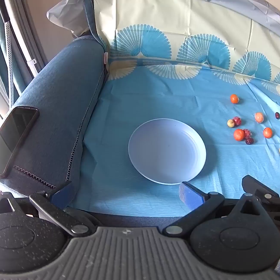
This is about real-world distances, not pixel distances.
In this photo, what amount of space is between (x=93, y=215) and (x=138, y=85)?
0.478m

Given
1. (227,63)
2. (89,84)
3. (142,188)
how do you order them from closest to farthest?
(142,188) → (89,84) → (227,63)

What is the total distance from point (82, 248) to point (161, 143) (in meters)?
0.390

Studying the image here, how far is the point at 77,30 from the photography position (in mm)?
578

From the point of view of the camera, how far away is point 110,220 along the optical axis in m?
0.311

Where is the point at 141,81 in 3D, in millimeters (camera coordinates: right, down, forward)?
(7, -229, 607)

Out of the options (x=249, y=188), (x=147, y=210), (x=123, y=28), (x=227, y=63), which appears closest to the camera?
(x=249, y=188)

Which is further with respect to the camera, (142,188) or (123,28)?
(123,28)

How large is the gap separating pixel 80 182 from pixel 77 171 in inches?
1.03

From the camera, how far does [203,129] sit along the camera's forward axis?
465 mm

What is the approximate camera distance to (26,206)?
0.248 ft

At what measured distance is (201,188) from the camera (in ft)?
1.153

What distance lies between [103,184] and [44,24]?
3.238ft

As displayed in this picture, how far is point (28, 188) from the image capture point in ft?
0.724

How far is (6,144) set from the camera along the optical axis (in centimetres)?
22.5

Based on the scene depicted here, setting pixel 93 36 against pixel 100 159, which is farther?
pixel 93 36

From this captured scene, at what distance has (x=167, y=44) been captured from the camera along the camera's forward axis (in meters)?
0.599

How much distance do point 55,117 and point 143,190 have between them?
0.849 ft

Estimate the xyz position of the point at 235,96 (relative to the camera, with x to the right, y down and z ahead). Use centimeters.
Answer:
(36.3, -16.4, 51.5)

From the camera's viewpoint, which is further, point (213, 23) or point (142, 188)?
point (213, 23)

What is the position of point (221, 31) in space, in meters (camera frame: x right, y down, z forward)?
(0.373, -0.481, 0.525)

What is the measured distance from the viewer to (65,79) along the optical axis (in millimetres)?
389

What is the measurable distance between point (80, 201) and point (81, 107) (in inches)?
10.01
